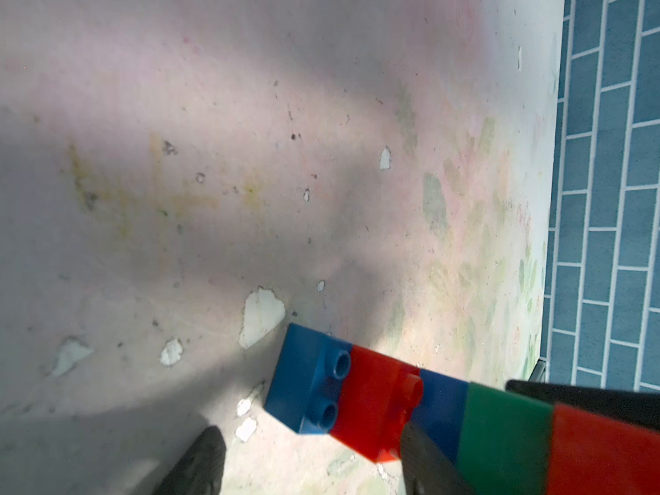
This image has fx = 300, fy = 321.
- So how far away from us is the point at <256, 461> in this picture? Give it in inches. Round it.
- Roughly 4 inches.
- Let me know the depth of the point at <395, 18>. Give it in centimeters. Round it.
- Roughly 15 centimeters.
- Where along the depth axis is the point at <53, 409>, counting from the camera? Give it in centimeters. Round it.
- Roughly 6 centimeters.
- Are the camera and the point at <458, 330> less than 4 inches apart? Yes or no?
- No.
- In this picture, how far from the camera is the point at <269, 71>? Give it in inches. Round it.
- Roughly 4 inches.
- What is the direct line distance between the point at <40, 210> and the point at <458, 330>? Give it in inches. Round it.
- Roughly 10 inches.
